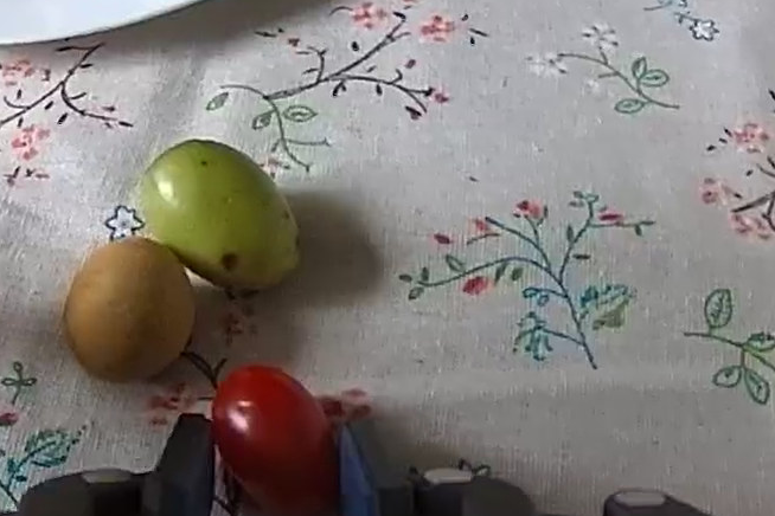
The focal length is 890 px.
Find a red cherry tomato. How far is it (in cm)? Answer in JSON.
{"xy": [270, 436], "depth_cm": 14.4}
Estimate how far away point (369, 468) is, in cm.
11.9
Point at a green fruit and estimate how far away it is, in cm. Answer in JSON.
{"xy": [223, 217], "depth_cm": 18.6}
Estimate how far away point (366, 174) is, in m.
0.217
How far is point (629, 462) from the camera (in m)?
0.167
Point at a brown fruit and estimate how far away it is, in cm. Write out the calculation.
Location: (127, 308)
Opposite edges: (129, 238), (129, 382)
Size in the image = 382 - 238 = 144 px
Actual size ≈ 3.0 cm
Distance = focal length · actual size / size in the image = 890 · 3.0 / 144 = 18.5 cm
